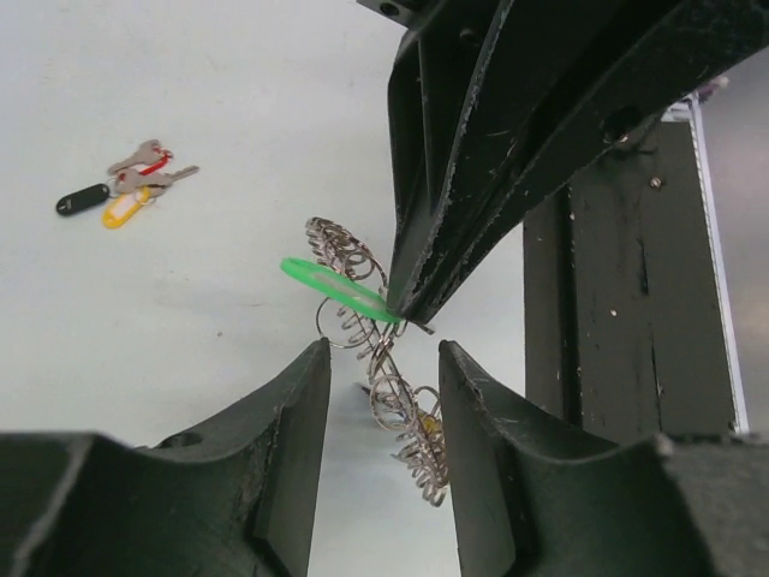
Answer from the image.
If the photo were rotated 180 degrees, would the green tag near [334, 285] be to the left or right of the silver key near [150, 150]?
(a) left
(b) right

(a) left

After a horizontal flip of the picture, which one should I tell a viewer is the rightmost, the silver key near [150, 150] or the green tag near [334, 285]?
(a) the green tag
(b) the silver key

(b) the silver key

